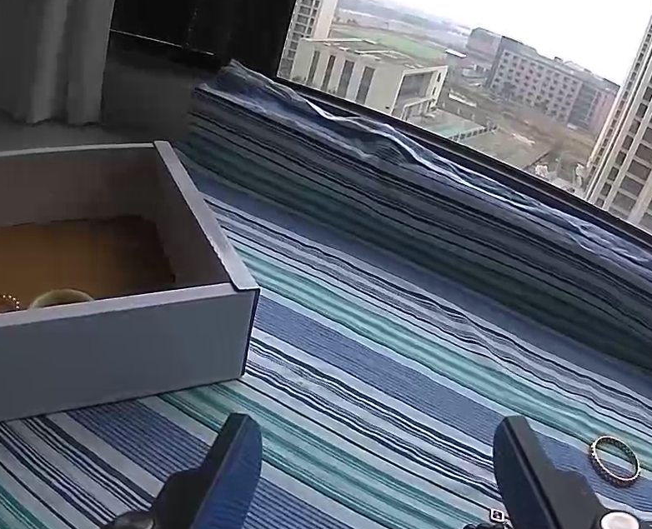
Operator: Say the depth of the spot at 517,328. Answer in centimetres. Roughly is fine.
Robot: The depth is 62 cm.
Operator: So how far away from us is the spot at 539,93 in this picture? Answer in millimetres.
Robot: It's about 738 mm away.
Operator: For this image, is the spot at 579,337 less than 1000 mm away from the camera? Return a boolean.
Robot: True
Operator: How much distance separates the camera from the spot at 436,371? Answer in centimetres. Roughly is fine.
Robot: Approximately 51 cm.
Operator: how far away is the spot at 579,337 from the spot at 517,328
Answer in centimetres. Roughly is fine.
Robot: Around 10 cm.
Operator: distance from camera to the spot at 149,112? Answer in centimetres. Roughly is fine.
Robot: About 85 cm.
